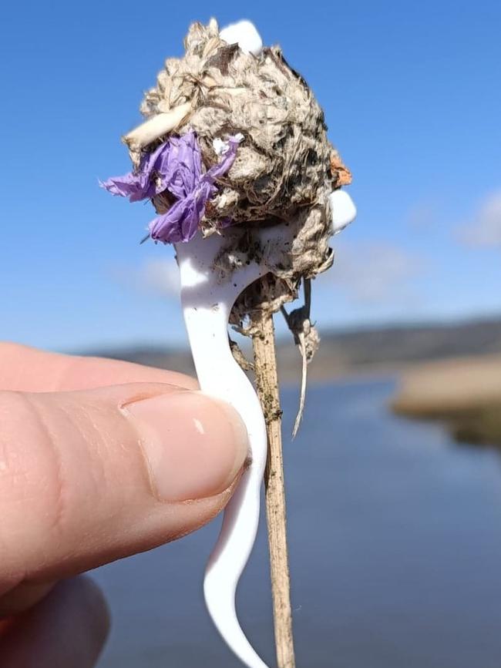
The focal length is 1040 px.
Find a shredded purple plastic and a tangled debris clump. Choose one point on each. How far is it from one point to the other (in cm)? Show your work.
Shredded purple plastic: at (178, 182), depth ≈ 14.0 cm
Tangled debris clump: at (260, 162), depth ≈ 13.8 cm
Gap in the image plane ≈ 1.1 cm
Depth gap = 14.0 − 13.8 = 0.2 cm
Straight-line distance = √(gap in the image plane² + depth gap²) = √(1.1² + 0.2²) = 1.1 cm
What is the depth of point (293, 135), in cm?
14.0
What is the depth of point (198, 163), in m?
0.139
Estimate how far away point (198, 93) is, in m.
0.139
